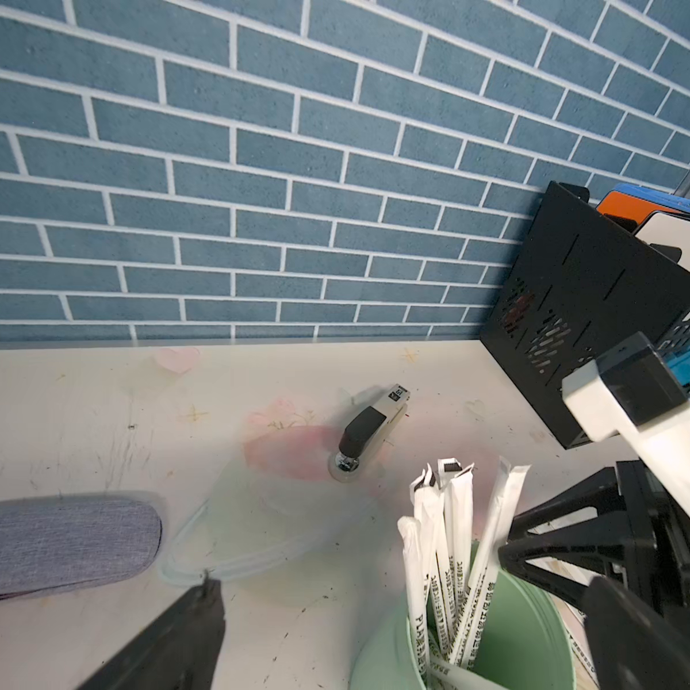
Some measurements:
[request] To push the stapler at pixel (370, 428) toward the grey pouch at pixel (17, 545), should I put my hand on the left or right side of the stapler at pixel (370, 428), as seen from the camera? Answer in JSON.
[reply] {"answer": "right"}
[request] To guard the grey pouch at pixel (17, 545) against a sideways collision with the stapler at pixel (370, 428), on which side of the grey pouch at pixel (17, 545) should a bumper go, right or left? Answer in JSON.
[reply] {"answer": "right"}
